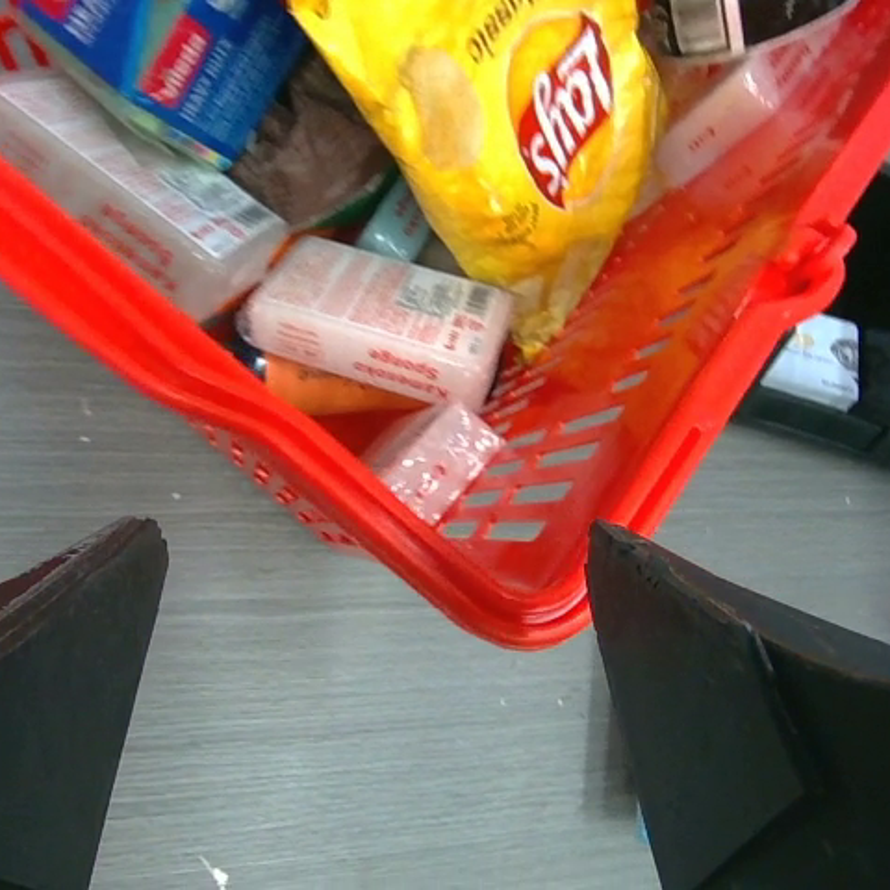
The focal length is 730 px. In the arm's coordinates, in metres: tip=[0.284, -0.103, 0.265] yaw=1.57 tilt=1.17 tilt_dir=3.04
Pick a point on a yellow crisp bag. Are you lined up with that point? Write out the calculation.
Yellow crisp bag: at (512, 110)
Where the gripper would land if it went straight down: (363, 545)
Error right in the picture: about 0.082 m
Error up in the picture: about 0.202 m
Picture right, in the arm's axes = (cos(yaw), sin(yaw)) = (cos(1.57), sin(1.57)) = (0.001, 1.000)
Picture up, in the arm's axes = (-sin(yaw), cos(yaw)) = (-1.000, 0.001)
Move = error right * picture right + error up * picture up = 0.082 * (0.001, 1.000) + 0.202 * (-1.000, 0.001) = (-0.202, 0.082) m
Target = tip + move = (0.284, -0.103) + (-0.202, 0.082) = (0.082, -0.021) m
Distance to move = sqrt((-0.202)^2 + 0.082^2) = 0.218 m
Lined up (within 0.02 m)? 0.218 >= 0.02, so no
